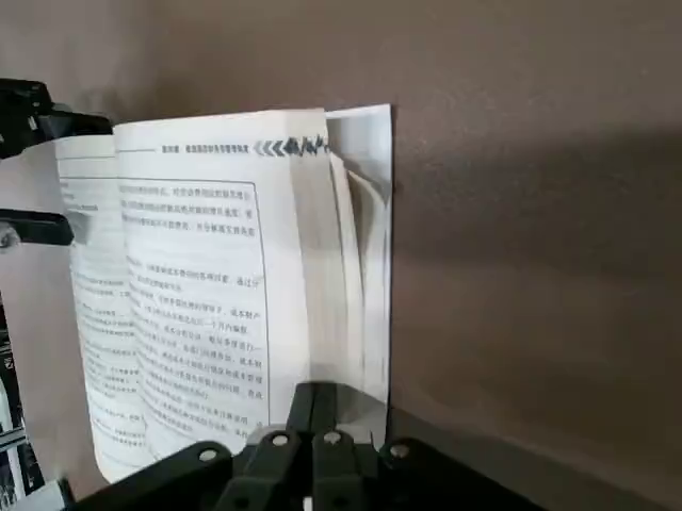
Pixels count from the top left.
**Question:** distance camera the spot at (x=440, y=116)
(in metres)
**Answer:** Approx. 0.112 m

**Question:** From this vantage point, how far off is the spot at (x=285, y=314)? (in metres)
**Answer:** Approx. 0.144 m

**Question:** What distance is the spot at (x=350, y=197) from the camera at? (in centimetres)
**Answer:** Approx. 12.7 cm

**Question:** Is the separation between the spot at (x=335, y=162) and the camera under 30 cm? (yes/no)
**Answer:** Yes

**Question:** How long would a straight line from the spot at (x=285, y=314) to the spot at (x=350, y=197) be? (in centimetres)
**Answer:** Approx. 4.7 cm

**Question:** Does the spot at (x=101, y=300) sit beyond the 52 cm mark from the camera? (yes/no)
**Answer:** No

